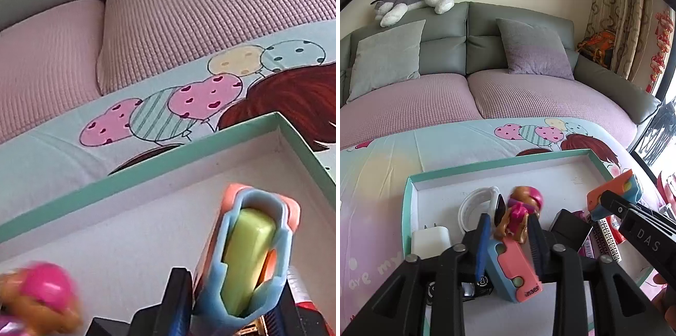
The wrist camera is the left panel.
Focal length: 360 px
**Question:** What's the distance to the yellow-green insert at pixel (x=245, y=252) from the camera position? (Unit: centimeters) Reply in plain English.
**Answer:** From the viewpoint of this photo, the yellow-green insert at pixel (x=245, y=252) is 9.5 centimeters away.

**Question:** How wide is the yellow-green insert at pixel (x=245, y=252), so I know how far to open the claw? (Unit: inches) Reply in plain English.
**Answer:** The width of the yellow-green insert at pixel (x=245, y=252) is 0.5 inches.

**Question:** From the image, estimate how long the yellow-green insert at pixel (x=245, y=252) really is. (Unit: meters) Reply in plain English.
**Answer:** Measured along its longest side, the yellow-green insert at pixel (x=245, y=252) is about 0.030 meters.

